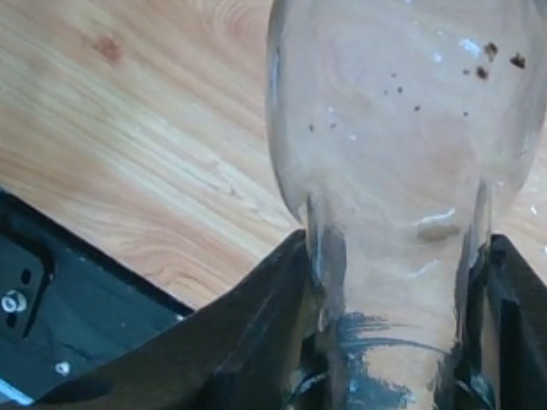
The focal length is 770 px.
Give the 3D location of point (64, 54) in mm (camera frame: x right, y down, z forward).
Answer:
(-110, -83, 442)

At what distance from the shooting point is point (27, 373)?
0.54 metres

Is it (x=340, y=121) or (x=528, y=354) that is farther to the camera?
(x=340, y=121)

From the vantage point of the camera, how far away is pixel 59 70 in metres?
0.45

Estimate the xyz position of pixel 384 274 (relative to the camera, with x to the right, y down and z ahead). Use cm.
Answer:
(1.7, 1.1, 11.9)

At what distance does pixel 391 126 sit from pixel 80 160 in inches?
14.41

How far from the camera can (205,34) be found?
400mm

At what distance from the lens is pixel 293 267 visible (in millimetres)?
122

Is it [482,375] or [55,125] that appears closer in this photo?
[482,375]

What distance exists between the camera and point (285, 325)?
112 mm

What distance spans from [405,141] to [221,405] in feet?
0.18

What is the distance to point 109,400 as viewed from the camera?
0.07m

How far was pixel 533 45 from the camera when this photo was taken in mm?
120

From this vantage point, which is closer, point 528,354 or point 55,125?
point 528,354

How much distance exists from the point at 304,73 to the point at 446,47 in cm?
2.3

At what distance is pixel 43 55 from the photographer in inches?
17.65

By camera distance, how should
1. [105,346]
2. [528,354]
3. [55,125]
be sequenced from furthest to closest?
[105,346] > [55,125] > [528,354]

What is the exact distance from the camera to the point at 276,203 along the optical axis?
0.42 m

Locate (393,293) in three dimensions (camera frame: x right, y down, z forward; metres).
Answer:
(0.019, 0.014, 0.118)

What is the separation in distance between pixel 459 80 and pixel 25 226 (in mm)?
418

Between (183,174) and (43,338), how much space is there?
15.9 cm

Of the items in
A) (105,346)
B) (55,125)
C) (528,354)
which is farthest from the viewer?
(105,346)

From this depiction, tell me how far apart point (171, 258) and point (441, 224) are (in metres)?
0.35
